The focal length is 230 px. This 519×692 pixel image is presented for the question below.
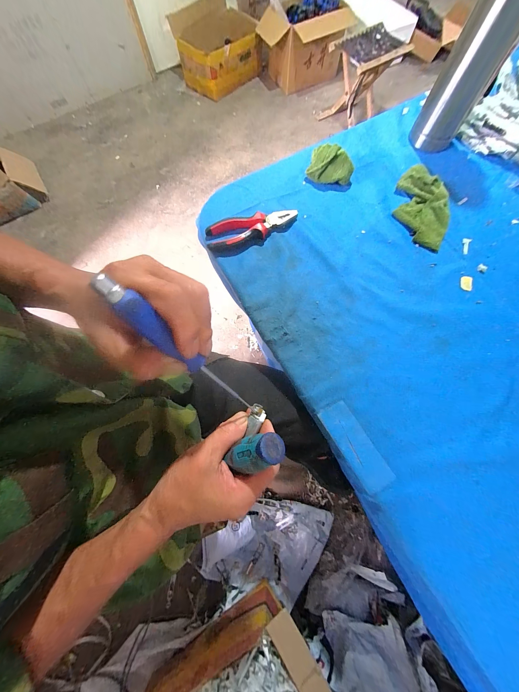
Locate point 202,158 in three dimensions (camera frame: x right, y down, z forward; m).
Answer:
(-0.333, -1.097, 1.355)

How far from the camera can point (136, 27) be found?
4.460ft

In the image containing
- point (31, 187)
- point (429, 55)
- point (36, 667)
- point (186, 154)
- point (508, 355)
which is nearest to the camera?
point (36, 667)

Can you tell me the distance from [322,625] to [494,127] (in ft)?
4.118

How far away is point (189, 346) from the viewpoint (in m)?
0.165

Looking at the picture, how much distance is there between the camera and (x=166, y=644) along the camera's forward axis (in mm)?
685

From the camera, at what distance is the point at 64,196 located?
1267 millimetres

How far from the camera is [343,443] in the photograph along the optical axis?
0.308m

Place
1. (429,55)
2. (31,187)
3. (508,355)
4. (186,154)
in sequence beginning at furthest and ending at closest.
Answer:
(429,55)
(186,154)
(31,187)
(508,355)

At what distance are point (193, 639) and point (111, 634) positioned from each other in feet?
0.860

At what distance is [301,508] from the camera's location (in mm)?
807

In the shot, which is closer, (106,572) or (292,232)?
(106,572)

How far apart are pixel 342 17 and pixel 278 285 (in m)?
1.909

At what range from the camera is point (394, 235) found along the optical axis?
40.0cm

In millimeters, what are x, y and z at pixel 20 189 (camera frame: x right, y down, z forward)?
(-1175, -768, 1136)

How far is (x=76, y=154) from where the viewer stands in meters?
1.418

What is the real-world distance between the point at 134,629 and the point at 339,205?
1.297 metres

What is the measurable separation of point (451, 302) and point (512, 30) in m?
0.374

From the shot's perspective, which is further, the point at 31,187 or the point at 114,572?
the point at 31,187

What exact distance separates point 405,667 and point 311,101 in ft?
8.211

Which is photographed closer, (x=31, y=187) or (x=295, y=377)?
(x=295, y=377)

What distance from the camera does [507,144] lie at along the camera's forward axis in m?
0.433

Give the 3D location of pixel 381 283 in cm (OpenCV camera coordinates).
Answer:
(19.8, -10.1, 37.5)
